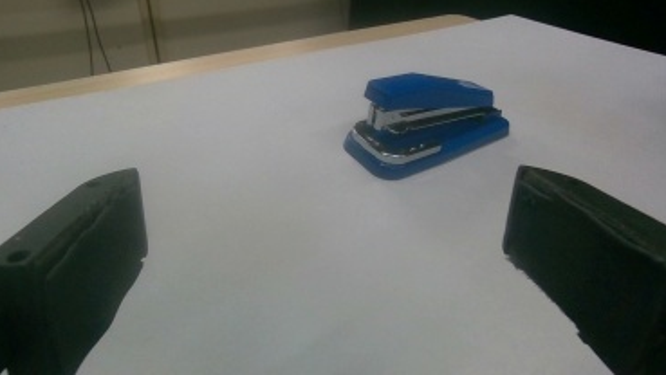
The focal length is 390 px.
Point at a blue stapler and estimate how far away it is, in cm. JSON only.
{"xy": [435, 118], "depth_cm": 28.6}
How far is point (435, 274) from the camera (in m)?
0.20
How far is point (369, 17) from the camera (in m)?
1.47
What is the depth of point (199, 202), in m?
0.25
